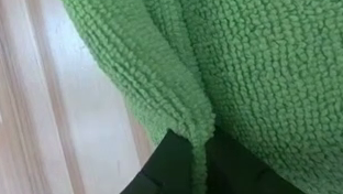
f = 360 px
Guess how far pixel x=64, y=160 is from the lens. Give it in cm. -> 15.4
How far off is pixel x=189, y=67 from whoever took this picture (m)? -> 0.109
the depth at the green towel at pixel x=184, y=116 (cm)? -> 10.0
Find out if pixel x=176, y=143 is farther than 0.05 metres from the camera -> Yes.
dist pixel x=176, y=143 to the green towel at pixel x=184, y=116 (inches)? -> 0.5
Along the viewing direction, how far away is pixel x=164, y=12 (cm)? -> 10.9
